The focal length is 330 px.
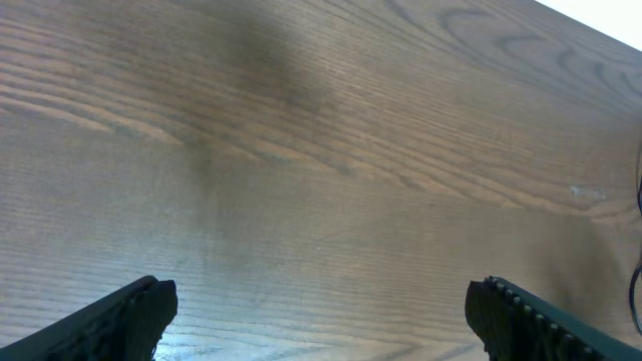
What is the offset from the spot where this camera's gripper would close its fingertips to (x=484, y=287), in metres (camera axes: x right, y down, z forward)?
(0.048, -0.002, 0.001)

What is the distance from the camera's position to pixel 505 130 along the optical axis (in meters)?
0.466

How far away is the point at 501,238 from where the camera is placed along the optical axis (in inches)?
17.12

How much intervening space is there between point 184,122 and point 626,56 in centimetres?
77.7

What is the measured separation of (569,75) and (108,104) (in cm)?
65.9

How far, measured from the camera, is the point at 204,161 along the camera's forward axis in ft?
1.036

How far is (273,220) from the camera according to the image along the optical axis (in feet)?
1.087

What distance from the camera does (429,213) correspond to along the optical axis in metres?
0.400

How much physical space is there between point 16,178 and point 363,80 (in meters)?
0.347

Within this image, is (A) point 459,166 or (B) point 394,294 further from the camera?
(A) point 459,166

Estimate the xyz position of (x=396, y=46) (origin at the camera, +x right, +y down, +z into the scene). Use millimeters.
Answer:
(94, -173, 417)

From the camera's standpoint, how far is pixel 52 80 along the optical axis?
0.281 m

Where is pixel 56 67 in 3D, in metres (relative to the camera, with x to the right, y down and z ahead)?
(-0.234, -0.099, 0.283)

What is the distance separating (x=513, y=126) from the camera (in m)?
0.473

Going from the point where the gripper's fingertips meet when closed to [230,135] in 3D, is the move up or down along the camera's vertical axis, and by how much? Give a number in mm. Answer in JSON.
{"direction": "up", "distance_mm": 79}

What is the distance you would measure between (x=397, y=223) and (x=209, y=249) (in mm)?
209

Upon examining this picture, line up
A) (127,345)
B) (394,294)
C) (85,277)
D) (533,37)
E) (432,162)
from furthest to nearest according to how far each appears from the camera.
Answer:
1. (533,37)
2. (432,162)
3. (394,294)
4. (85,277)
5. (127,345)

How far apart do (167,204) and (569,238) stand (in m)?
0.548

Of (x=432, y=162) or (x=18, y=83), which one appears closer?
(x=18, y=83)

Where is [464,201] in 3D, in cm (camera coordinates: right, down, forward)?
(18.3, 2.6, 42.1)

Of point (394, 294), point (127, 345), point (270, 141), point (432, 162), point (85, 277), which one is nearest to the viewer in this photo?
point (127, 345)

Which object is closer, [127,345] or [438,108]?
[127,345]

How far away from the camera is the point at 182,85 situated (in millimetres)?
318

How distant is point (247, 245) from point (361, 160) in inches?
6.19

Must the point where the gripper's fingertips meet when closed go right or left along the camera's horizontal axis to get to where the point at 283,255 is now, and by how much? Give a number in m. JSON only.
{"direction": "left", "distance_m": 0.040}

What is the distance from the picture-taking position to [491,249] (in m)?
0.426

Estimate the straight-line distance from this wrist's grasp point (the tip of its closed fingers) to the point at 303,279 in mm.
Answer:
249
